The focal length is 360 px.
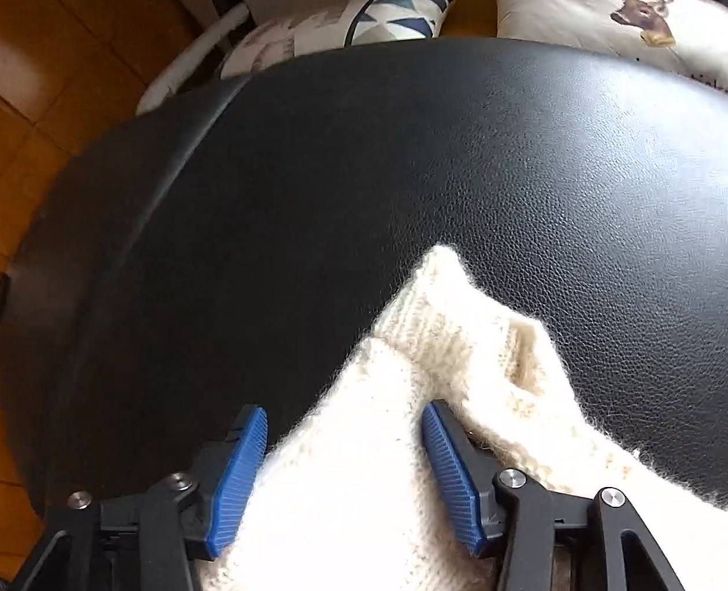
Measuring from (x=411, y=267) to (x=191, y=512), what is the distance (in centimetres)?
13.6

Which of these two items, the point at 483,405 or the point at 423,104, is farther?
the point at 423,104

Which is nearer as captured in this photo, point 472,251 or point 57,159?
point 472,251

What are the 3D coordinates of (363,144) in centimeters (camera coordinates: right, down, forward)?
(0.1, -9.7, 21.6)

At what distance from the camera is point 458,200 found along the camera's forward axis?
173 millimetres

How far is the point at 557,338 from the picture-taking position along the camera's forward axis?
0.129 meters

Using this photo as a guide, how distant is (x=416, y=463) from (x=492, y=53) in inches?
10.84

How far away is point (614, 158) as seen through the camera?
0.147 metres

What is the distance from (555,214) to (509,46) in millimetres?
168

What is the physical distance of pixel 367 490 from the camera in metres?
0.095

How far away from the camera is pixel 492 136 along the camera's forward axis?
0.595 feet

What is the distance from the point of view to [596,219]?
0.141m

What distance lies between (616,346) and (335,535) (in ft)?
0.409

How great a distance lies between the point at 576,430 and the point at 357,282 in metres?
0.118

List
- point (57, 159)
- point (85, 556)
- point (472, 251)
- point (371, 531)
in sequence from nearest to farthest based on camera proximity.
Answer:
point (85, 556), point (371, 531), point (472, 251), point (57, 159)

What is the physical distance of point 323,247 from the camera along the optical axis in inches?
7.54

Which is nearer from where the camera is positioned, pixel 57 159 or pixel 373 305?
pixel 373 305

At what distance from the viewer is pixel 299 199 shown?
215mm

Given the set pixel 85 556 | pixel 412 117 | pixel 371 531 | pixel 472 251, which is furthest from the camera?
pixel 412 117

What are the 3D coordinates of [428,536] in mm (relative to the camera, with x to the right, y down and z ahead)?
(19, 67, 82)

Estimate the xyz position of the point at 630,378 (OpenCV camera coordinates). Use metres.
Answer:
(0.107, 0.031, 0.110)

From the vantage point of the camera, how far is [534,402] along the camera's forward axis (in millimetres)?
102

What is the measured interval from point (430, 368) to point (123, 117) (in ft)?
4.442
